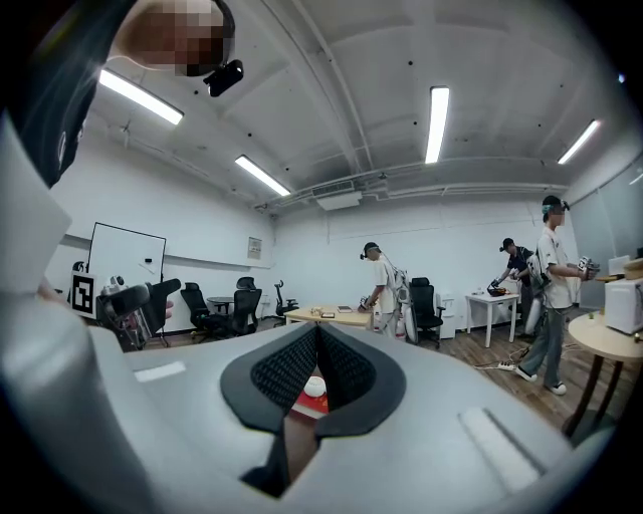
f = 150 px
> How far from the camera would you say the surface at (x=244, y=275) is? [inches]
~144.1 inches
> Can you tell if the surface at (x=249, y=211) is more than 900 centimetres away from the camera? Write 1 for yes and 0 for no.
0
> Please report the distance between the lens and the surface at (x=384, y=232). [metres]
~3.206 metres
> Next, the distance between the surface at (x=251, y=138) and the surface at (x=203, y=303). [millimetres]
~3187 millimetres
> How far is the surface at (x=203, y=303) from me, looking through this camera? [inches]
~96.6 inches
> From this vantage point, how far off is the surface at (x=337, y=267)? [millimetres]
~3580 millimetres
